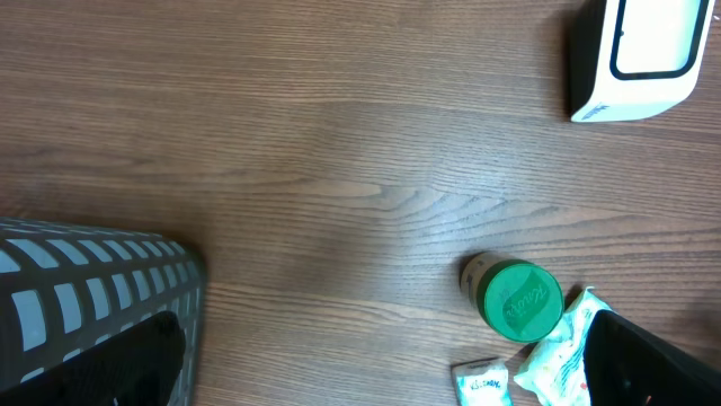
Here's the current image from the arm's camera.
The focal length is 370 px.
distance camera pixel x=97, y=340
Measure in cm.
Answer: That's 19.7 cm.
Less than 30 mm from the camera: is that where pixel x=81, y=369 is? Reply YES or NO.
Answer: NO
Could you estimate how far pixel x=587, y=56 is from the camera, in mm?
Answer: 339 mm, roughly.
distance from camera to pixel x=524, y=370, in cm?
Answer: 35.5 cm or so.
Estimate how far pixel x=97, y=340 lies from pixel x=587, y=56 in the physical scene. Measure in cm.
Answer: The distance is about 43.7 cm.
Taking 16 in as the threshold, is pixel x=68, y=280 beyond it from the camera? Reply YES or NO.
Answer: NO
